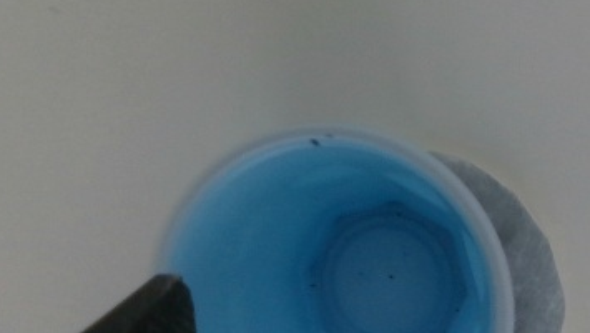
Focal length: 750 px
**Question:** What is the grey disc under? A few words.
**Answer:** The blue cup

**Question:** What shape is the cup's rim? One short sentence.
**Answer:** The cup's rim is round.

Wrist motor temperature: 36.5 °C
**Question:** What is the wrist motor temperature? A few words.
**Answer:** 36.5 °C

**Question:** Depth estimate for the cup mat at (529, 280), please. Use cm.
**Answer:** 20.0 centimetres

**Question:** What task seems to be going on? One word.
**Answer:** Placing

